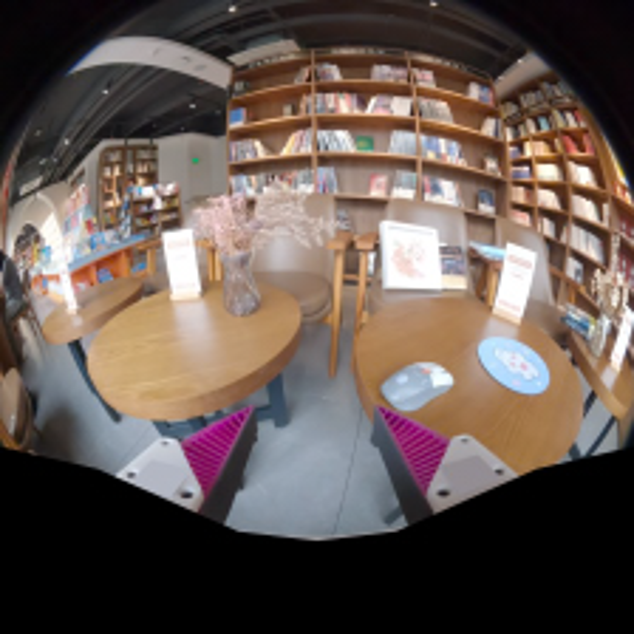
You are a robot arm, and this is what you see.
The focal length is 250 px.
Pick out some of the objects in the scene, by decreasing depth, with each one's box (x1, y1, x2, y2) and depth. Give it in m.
1. beige chair: [252, 192, 351, 376]; 1.179 m
2. beige chair: [354, 198, 473, 340]; 1.068 m
3. dark book: [439, 246, 467, 289]; 1.040 m
4. white sign card: [379, 221, 442, 289]; 0.996 m
5. white sign card: [161, 229, 201, 300]; 0.615 m
6. glass vase: [221, 252, 260, 317]; 0.568 m
7. white sign card: [492, 243, 538, 323]; 0.523 m
8. dried pink flower bouquet: [192, 184, 334, 255]; 0.452 m
9. round blue mouse pad: [478, 337, 549, 393]; 0.389 m
10. computer mouse: [382, 362, 453, 410]; 0.323 m

